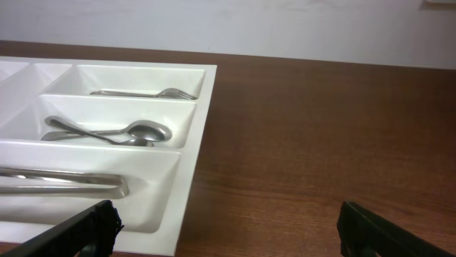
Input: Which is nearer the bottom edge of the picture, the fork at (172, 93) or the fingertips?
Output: the fingertips
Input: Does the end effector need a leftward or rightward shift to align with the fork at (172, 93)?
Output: left
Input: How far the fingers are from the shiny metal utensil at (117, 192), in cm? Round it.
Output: 25 centimeters
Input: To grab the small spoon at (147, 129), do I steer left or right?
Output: left
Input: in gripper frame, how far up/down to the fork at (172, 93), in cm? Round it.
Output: 5 centimeters down
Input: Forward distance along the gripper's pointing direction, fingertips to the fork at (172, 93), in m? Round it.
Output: 0.35 meters
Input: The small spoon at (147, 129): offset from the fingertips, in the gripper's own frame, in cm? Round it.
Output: 12 centimeters left / 8 centimeters down / 25 centimeters forward
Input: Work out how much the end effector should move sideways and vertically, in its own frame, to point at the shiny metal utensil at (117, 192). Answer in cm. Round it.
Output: 14 centimeters left / 13 centimeters down
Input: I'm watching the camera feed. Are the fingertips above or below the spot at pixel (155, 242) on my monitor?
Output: above
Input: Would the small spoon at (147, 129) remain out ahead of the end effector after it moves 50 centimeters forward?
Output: no
